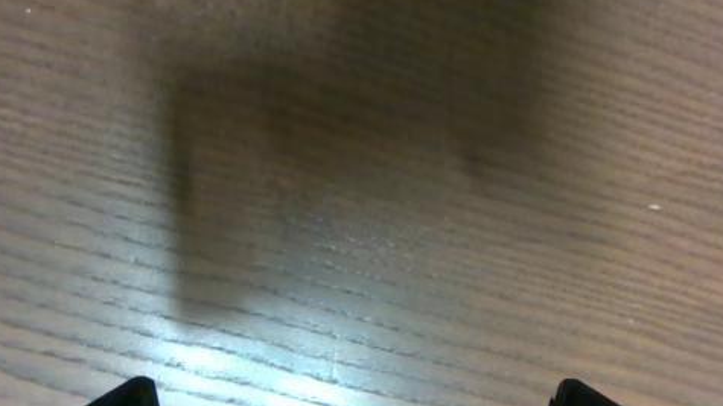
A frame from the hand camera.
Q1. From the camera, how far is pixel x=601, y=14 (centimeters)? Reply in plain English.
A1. The camera is separated from pixel x=601, y=14 by 14.2 cm.

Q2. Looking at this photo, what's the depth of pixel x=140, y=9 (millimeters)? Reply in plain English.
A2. Seen from the camera, pixel x=140, y=9 lies at a depth of 126 mm.

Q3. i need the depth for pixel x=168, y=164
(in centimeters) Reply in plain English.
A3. Looking through the camera, pixel x=168, y=164 is about 13.3 cm away.

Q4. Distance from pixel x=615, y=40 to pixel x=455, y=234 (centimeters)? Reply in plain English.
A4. The Euclidean distance from pixel x=455, y=234 to pixel x=615, y=40 measures 7.1 cm.

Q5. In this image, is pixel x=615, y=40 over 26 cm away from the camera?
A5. no

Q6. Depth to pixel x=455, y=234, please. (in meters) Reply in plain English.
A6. The depth of pixel x=455, y=234 is 0.146 m.

